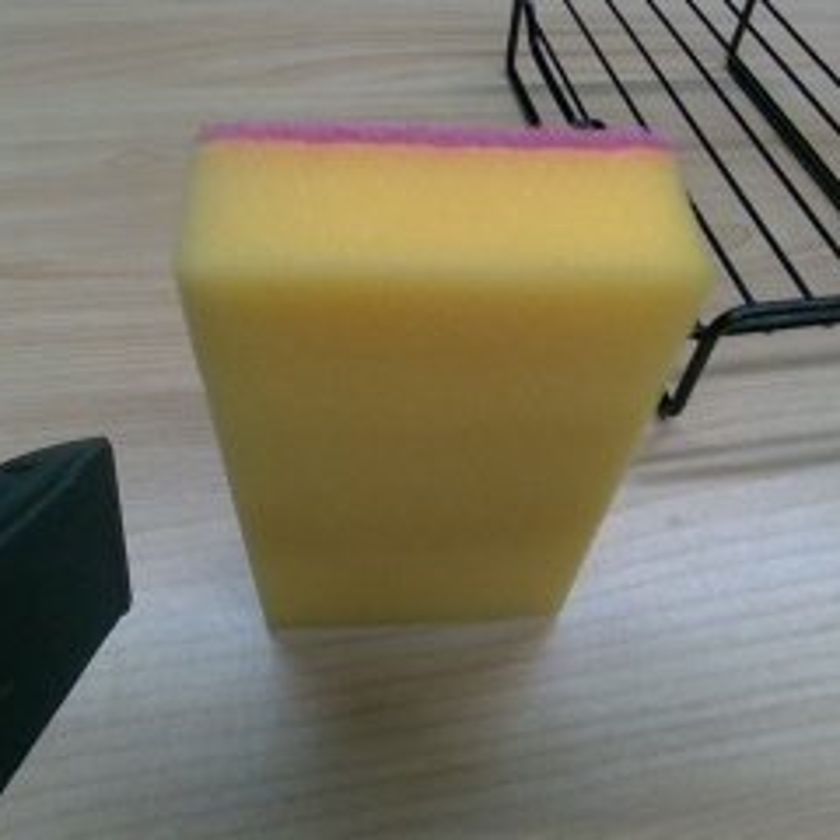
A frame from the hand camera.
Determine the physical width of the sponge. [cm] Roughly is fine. 7 cm
